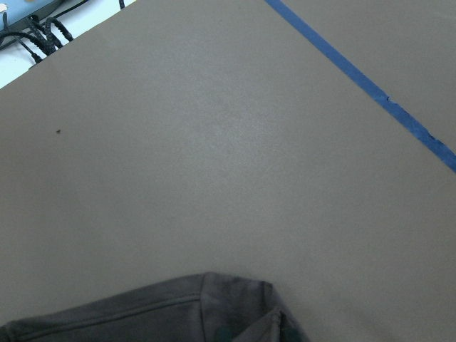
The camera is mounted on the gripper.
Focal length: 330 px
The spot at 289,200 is 0.0 cm above the table.
